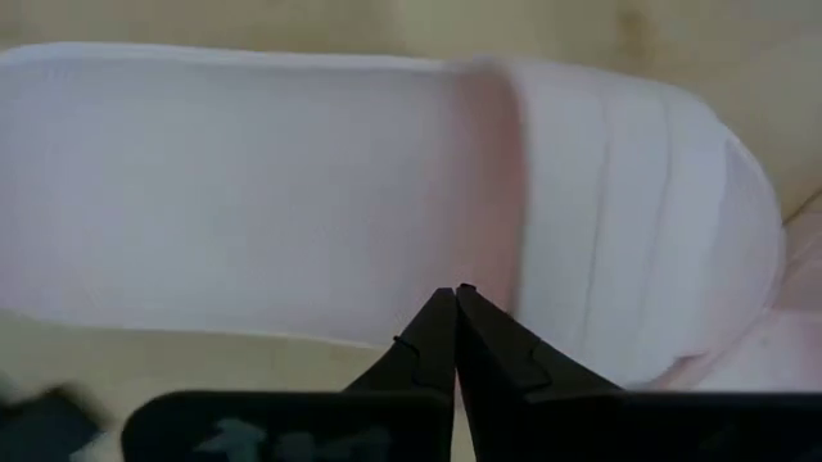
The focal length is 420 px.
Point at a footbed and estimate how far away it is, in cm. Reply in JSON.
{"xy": [424, 277], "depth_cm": 13.7}
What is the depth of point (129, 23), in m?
0.124
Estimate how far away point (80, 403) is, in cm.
16.0
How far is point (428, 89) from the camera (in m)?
0.128
